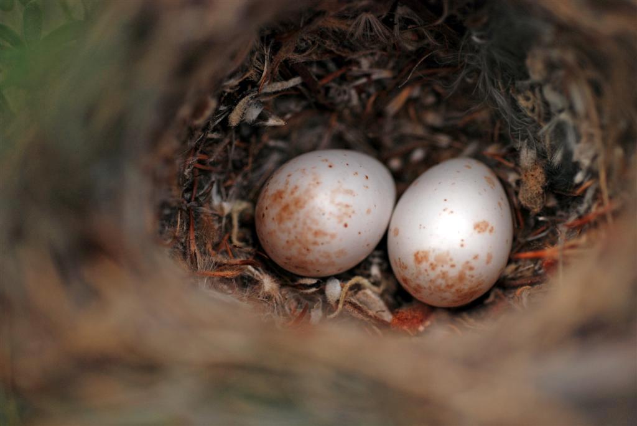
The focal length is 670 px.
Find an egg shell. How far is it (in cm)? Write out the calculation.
Location: (451, 233)
Endpoints: (430, 304), (473, 159)
Size in pixels = sqrt((473 - 430)^2 + (304 - 159)^2) = 151 px
Real size ≈ 1.6 cm
Distance from the camera = focal length * real size / size in pixels = 670 * 1.6 / 151 = 7.1 cm
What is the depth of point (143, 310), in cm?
5.4
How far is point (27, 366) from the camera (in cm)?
5.4
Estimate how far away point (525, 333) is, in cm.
5.4
